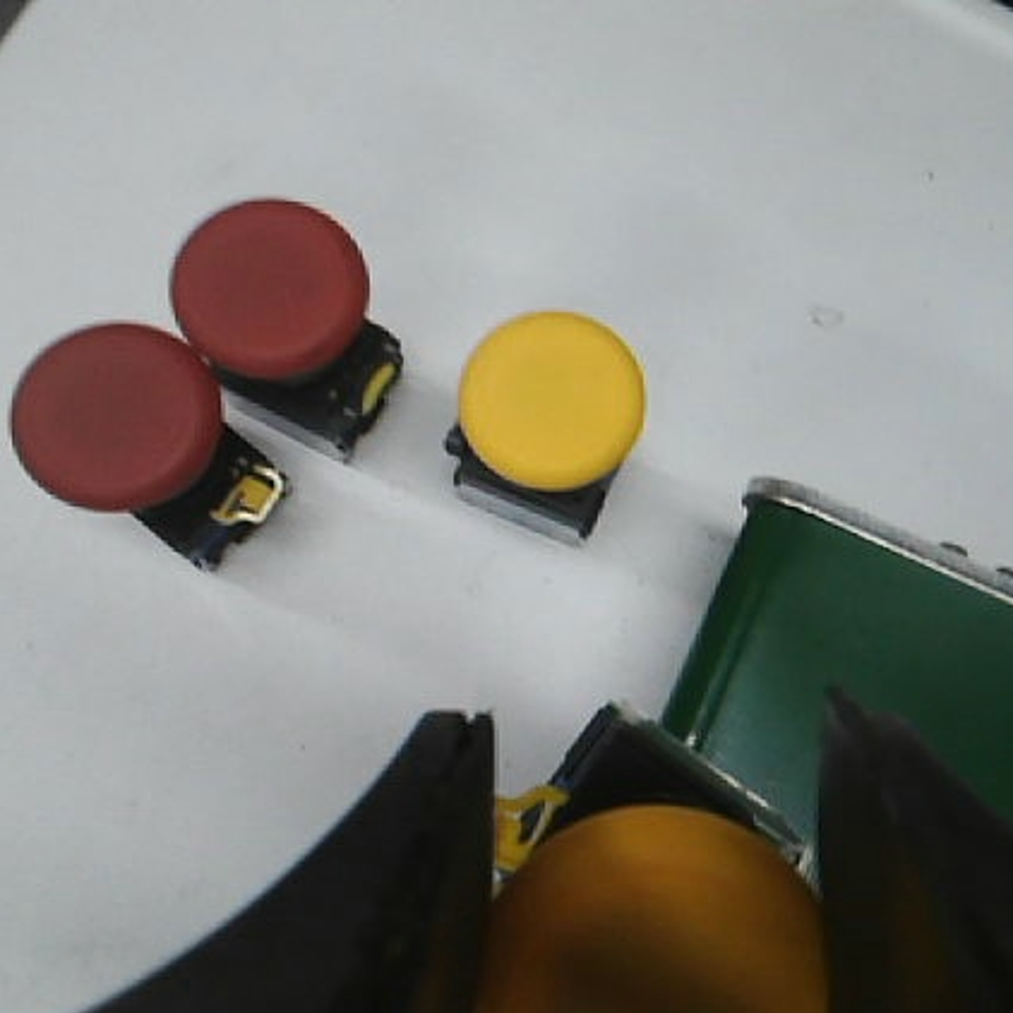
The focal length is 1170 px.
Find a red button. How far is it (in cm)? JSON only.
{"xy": [118, 406], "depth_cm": 23.1}
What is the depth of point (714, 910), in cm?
11.6
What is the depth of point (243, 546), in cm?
30.1
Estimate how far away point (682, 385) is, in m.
0.32
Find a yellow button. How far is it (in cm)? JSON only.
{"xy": [550, 390], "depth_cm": 24.3}
